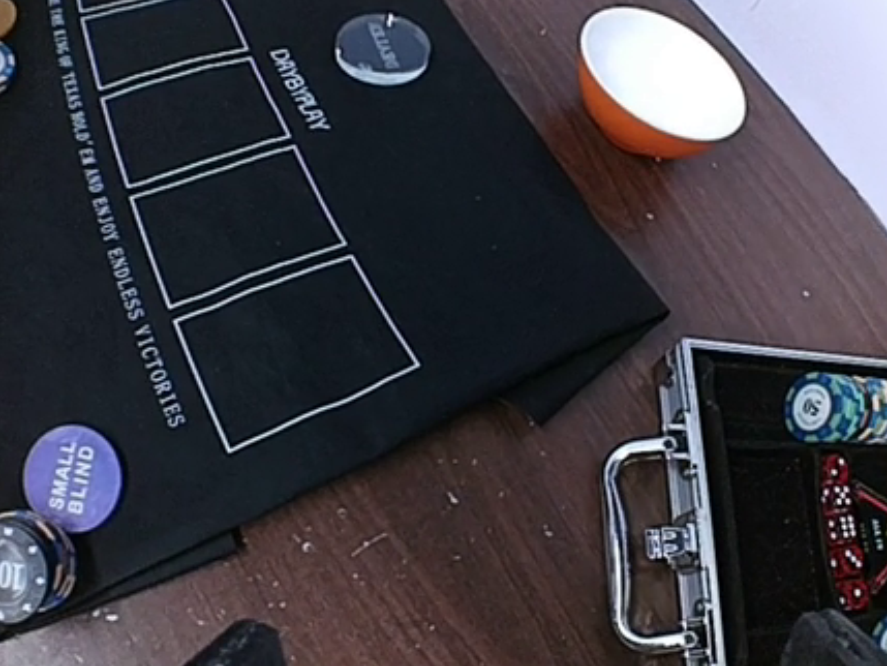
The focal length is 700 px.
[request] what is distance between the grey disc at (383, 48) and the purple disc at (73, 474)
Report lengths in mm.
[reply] 302mm
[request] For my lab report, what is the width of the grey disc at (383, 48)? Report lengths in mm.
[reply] 60mm
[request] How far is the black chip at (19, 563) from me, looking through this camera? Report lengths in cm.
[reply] 19.8cm
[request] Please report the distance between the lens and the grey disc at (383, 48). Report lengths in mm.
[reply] 417mm
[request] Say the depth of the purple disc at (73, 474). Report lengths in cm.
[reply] 24.5cm
